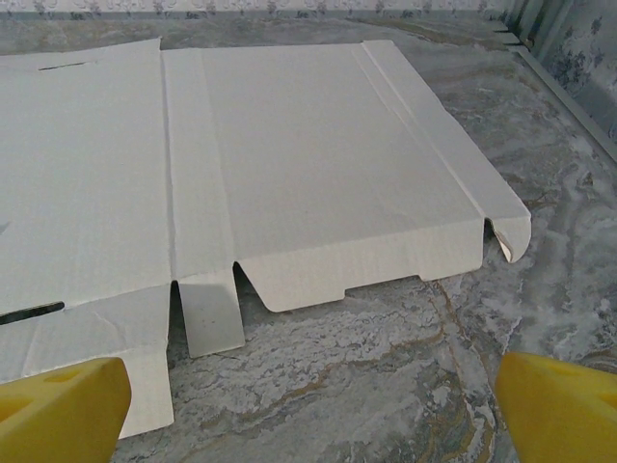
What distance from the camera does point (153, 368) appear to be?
13.6 cm

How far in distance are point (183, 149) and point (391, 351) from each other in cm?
15.8

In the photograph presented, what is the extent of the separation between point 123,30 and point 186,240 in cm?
27.7

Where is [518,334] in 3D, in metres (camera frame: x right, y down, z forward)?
(0.093, 0.046, 0.167)

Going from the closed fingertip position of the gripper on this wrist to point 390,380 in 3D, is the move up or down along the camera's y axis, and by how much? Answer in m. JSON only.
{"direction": "down", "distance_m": 0.025}

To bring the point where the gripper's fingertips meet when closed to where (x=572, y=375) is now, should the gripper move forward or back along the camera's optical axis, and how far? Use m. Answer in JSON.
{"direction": "back", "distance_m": 0.018}

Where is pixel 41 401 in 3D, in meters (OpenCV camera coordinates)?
(-0.050, 0.032, 0.070)

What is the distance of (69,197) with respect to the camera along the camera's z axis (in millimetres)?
194

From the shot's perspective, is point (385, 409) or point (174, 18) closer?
point (385, 409)

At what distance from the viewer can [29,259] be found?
0.168 meters

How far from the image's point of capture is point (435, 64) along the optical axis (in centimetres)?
31.8

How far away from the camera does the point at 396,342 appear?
0.535 ft

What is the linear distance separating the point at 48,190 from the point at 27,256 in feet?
0.144

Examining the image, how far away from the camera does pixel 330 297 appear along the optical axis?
0.554 feet

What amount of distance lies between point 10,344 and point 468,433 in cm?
17.8

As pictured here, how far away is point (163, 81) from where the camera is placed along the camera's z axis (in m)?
0.259

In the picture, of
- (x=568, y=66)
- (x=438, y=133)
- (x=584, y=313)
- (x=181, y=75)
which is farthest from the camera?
(x=568, y=66)

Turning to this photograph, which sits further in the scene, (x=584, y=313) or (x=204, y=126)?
(x=204, y=126)

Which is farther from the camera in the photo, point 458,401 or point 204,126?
point 204,126

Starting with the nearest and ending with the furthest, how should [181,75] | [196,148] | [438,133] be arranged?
[196,148] < [438,133] < [181,75]

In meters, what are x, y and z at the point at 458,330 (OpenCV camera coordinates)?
(0.066, 0.044, 0.168)

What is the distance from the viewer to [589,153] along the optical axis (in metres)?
0.250

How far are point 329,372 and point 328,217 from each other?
0.073 metres

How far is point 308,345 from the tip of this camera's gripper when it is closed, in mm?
69

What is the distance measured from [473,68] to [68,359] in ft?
1.131

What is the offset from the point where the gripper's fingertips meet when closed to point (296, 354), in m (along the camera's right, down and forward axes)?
(-0.007, 0.016, 0.065)

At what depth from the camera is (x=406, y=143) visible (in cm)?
23.1
